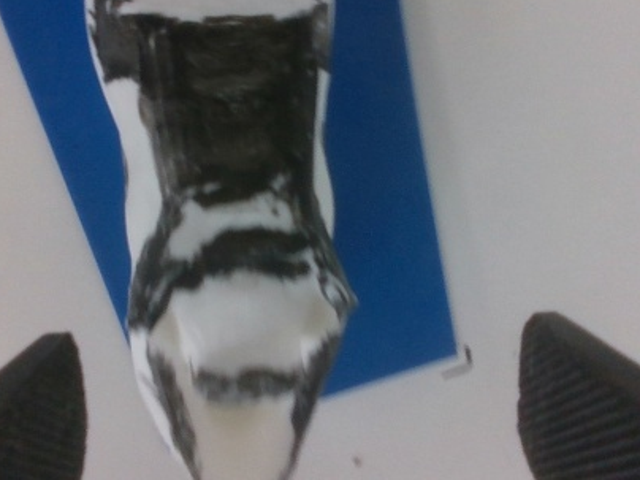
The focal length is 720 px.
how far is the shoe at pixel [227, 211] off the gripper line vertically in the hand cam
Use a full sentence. The gripper's vertical error to the shoe at pixel [227, 211], expressed in its own frame, is 14 mm up.
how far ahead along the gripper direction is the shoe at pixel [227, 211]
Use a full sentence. Counting only the direction the gripper points, the shoe at pixel [227, 211] is ahead of the jaw tips by 34 mm.
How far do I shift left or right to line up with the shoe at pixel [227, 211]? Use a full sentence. I need to move sideways to line up with the shoe at pixel [227, 211], and the move is 17 mm left.
